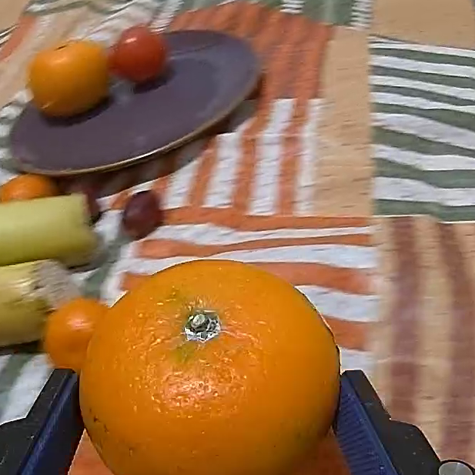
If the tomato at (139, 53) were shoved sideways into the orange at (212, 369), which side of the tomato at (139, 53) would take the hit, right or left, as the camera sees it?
right
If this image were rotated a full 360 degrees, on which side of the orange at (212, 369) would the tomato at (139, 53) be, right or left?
left
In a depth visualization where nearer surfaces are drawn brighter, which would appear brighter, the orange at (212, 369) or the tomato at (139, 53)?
the orange
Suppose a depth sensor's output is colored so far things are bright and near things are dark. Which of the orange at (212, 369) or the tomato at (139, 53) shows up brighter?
the tomato
